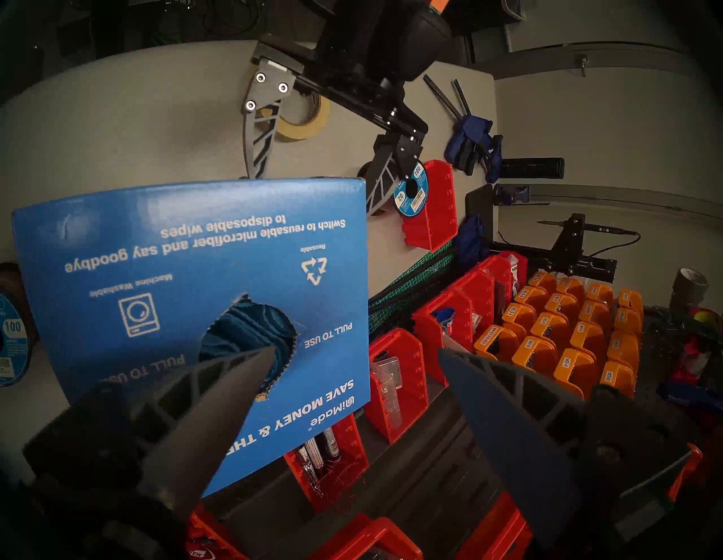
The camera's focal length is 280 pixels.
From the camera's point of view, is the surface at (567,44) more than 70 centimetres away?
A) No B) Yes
B
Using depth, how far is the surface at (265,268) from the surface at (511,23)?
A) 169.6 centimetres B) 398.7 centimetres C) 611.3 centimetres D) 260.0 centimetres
D
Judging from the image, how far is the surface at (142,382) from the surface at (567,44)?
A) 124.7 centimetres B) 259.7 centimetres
B
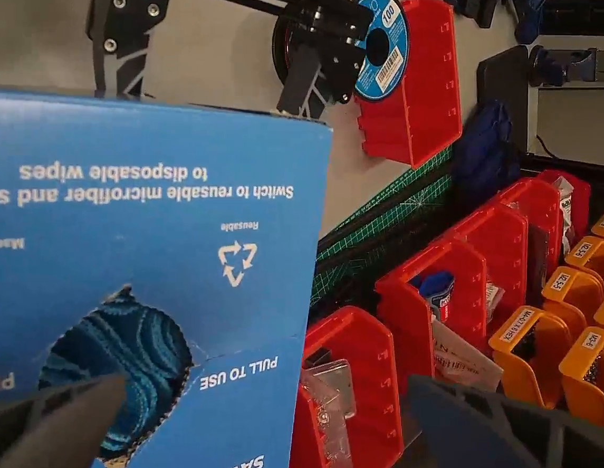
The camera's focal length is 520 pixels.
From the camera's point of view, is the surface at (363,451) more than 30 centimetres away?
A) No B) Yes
B
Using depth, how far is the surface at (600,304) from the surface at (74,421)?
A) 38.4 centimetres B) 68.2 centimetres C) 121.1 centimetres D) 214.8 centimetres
B
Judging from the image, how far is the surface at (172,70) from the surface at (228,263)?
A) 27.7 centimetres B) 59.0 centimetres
A
